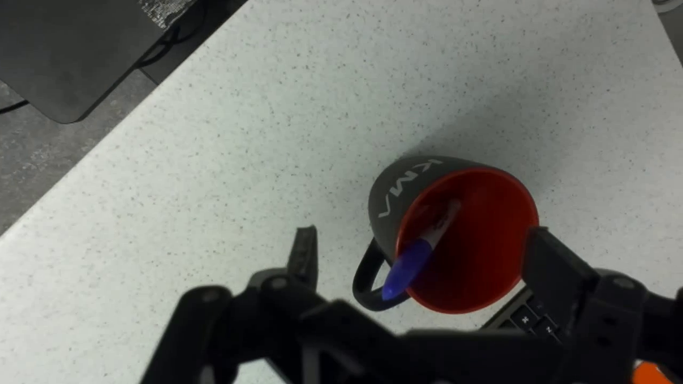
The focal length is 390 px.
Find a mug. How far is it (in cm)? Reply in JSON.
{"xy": [470, 272], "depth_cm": 26.1}
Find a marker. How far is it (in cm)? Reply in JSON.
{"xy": [411, 262], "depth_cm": 20.9}
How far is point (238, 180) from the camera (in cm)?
27.2
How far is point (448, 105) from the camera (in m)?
0.291
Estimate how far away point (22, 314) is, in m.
0.262
